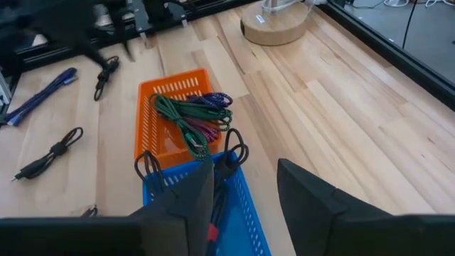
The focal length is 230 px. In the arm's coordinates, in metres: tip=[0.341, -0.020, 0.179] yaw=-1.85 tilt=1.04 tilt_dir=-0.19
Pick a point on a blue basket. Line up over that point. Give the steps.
Blue basket: at (240, 241)
Where the gripper would land: (258, 239)
Error right in the image ≈ -0.022 m
Error up in the image ≈ 0.010 m
Image right, in the arm's axes = (cos(yaw), sin(yaw)) = (cos(-1.85), sin(-1.85)) = (-0.276, -0.961)
Image up, in the arm's axes = (-sin(yaw), cos(yaw)) = (0.961, -0.276)
Move = error right × image right + error up × image up = -0.022 × (-0.276, -0.961) + 0.010 × (0.961, -0.276) = (0.016, 0.018) m
New position = tip + move = (0.341, -0.020) + (0.016, 0.018) = (0.357, -0.002) m
Length of the move = √(0.016² + 0.018²) = 0.024 m
Lined up before moving (within 0.02 m)? 0.024 ≥ 0.02, so no
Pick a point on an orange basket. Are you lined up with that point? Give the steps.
Orange basket: at (158, 139)
Where the gripper would land: (258, 239)
Error right in the image ≈ -0.145 m
Error up in the image ≈ 0.160 m
Image right, in the arm's axes = (cos(yaw), sin(yaw)) = (cos(-1.85), sin(-1.85)) = (-0.276, -0.961)
Image up, in the arm's axes = (-sin(yaw), cos(yaw)) = (0.961, -0.276)
Move = error right × image right + error up × image up = -0.145 × (-0.276, -0.961) + 0.160 × (0.961, -0.276) = (0.194, 0.095) m
New position = tip + move = (0.341, -0.020) + (0.194, 0.095) = (0.535, 0.075) m
Length of the move = √(0.194² + 0.095²) = 0.216 m
Lined up (within 0.02 m)? 0.216 ≥ 0.02, so no
